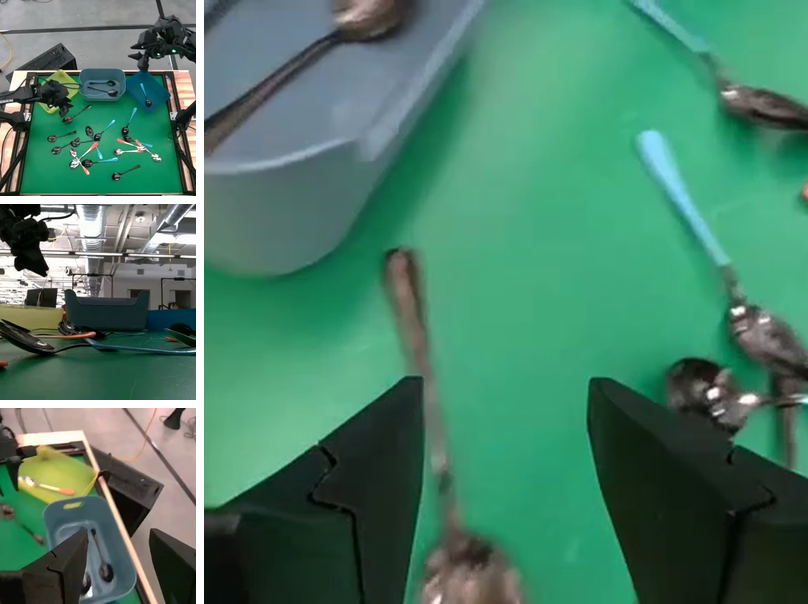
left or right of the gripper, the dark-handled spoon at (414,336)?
Left, no doubt.
